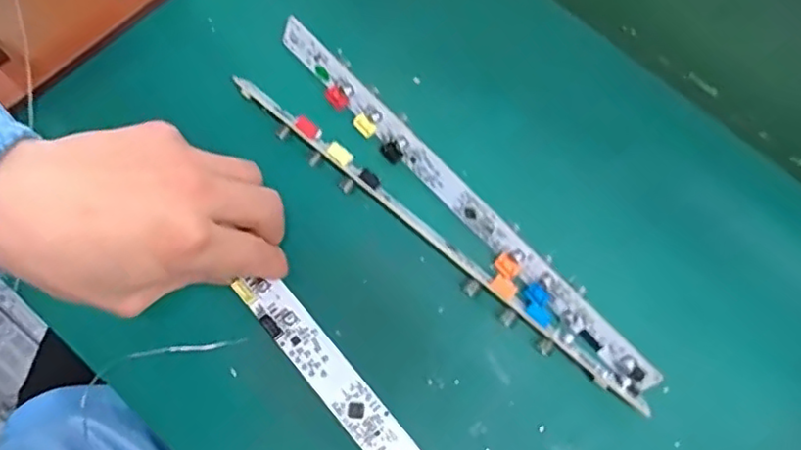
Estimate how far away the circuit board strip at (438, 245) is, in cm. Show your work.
Edges: (232, 80), (651, 413)
True span ~ 29.9 cm
Span in the image = sqrt((651 - 232)**2 + (413 - 80)**2) = 535 px
Focal length ~ 630 px
Depth = focal length * true span / span in the image = 630 * 29.9 / 535 = 35.2 cm
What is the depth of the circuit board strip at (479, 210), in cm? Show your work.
Edges: (285, 24), (649, 387)
True span ~ 29.4 cm
Span in the image = sqrt((649 - 285)**2 + (387 - 24)**2) = 514 px
Depth = focal length * true span / span in the image = 630 * 29.4 / 514 = 36.0 cm
